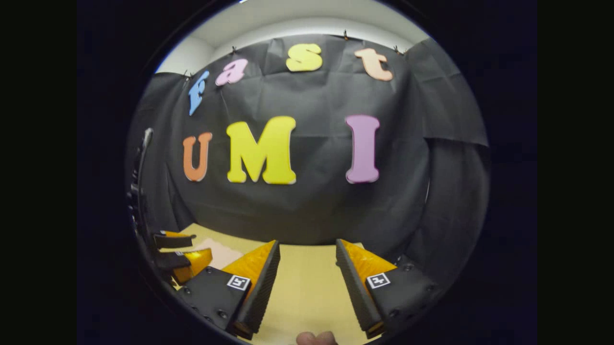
Query: From the camera's point of view, which is nearer: the suitcase near (218, 253) or point (200, 156)?
[A] the suitcase near (218, 253) [B] point (200, 156)
Result: [A] the suitcase near (218, 253)
Query: From the camera's point of view, which is nearer: point (379, 242) or point (288, 260)?
[A] point (288, 260) [B] point (379, 242)
Result: [A] point (288, 260)
Query: From the camera's point of view, which is nearer: point (333, 111) or point (231, 193)?
[A] point (231, 193) [B] point (333, 111)
Result: [B] point (333, 111)
Query: Give me the range from the camera to point (409, 206).
[A] 111 cm [B] 71 cm
Result: [B] 71 cm
Query: Is distance camera to point (237, 128) smaller than 130 cm?
[A] No [B] Yes
Result: [B] Yes
